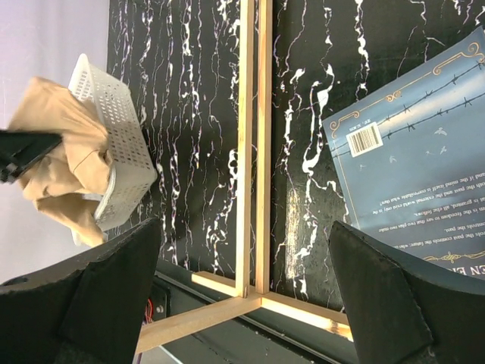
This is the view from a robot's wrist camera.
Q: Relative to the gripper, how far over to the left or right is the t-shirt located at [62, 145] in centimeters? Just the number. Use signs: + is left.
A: 29.0
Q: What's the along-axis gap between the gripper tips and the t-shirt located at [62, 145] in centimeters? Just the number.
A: 27.3
